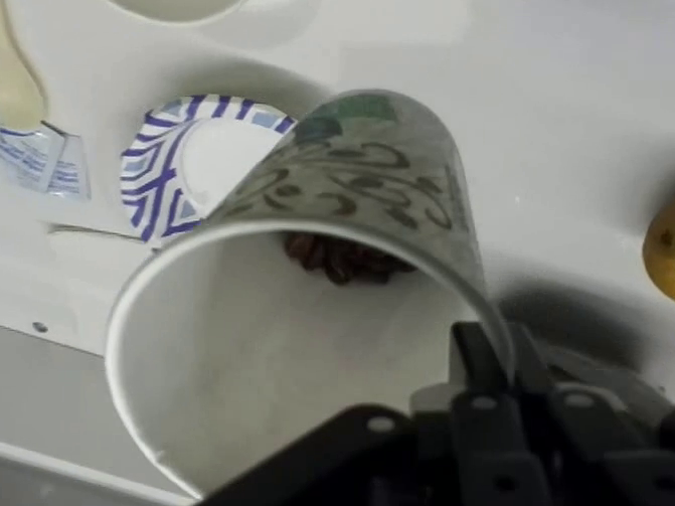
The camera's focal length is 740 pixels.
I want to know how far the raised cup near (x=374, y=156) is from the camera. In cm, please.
17.2
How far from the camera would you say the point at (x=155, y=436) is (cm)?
16.4
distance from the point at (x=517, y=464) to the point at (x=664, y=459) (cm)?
2.1
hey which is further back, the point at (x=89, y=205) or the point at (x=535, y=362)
point at (x=89, y=205)
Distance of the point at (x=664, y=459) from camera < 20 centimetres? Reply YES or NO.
YES
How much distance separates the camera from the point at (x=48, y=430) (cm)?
59.5
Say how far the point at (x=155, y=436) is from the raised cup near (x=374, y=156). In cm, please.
8.1
